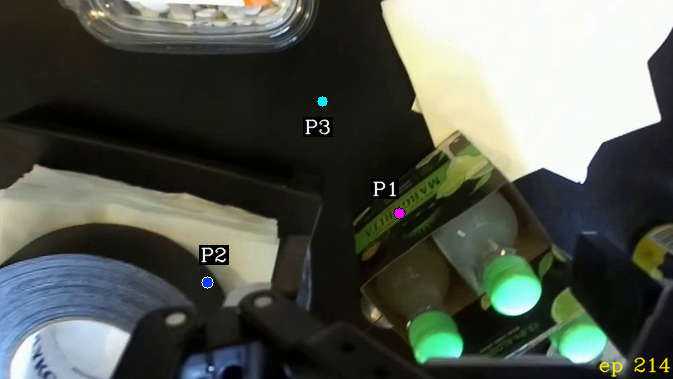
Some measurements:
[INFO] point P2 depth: 30.8 cm
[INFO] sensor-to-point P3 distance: 37.9 cm
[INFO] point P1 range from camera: 34.4 cm
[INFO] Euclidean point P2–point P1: 13.6 cm
